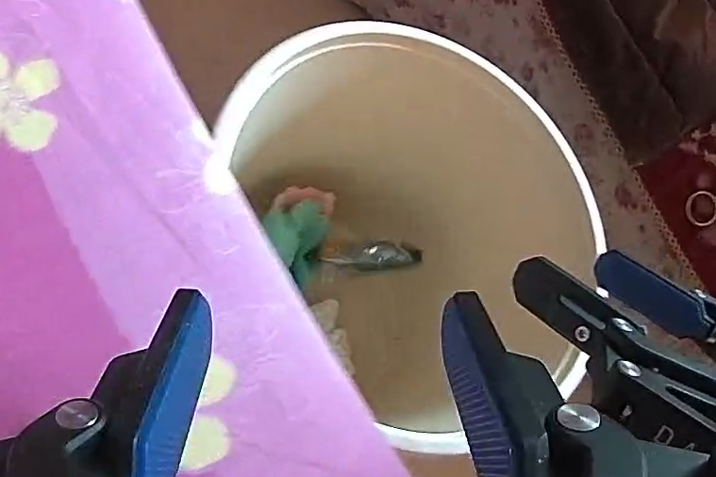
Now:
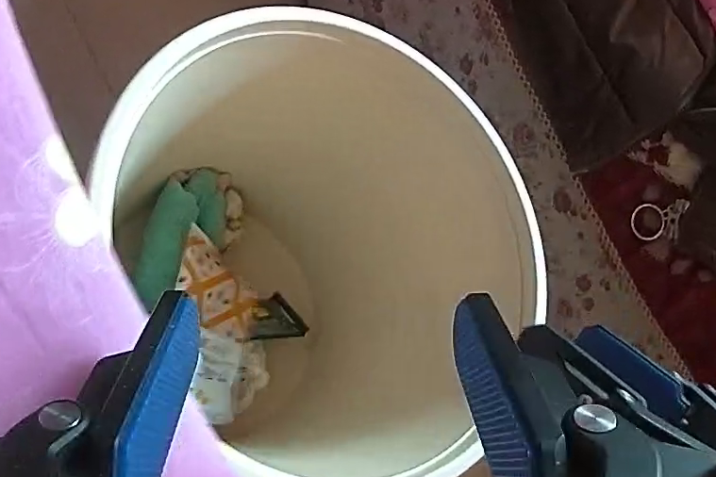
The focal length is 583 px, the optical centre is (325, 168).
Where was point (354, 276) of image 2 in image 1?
[432, 270]
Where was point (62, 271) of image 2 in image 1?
[212, 213]
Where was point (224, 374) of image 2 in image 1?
hidden
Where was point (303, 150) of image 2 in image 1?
[382, 153]
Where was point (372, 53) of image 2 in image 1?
[442, 61]
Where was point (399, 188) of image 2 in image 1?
[471, 183]
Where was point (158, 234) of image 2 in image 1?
hidden
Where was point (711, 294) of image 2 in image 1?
out of view
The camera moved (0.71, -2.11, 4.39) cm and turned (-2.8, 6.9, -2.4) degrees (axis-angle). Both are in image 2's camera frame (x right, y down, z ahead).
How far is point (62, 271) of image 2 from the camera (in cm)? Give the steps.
Same point in image 1: (212, 213)
Lens distortion: too large to triangulate
Depth by eye ≈ 12.8 cm
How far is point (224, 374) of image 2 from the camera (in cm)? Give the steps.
Same point in image 1: hidden, so can't triangulate
Depth by eye ≈ 42.1 cm
